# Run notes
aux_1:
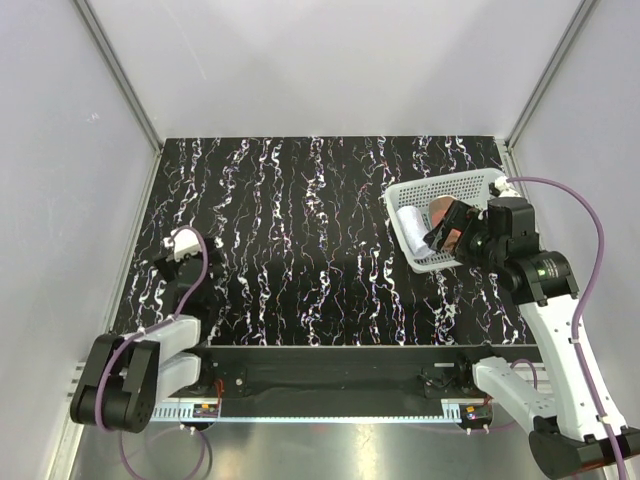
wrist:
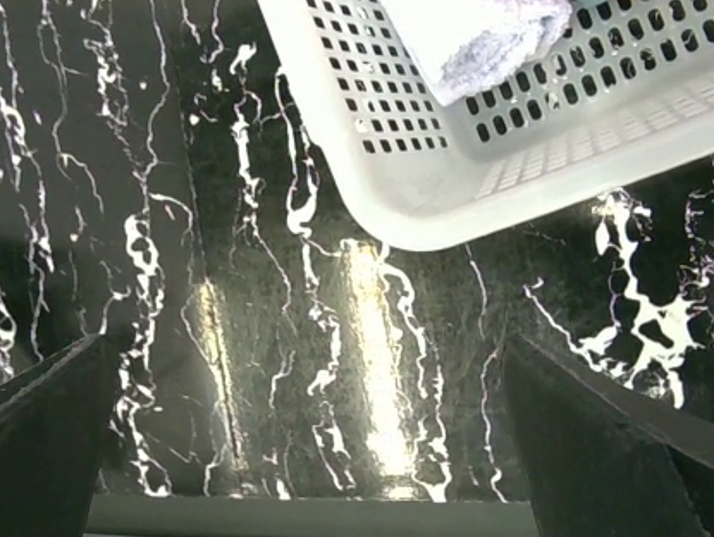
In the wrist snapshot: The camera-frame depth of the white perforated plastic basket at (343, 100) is 12 inches.
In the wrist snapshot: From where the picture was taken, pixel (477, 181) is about 13 inches away.
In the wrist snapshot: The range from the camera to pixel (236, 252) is 17 inches.
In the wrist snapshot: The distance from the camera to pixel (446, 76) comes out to 13 inches.
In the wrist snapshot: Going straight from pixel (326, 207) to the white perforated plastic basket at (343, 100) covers 5 inches.
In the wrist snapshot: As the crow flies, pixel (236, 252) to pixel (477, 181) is 7 inches.
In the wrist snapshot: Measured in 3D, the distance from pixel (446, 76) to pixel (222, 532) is 14 inches.
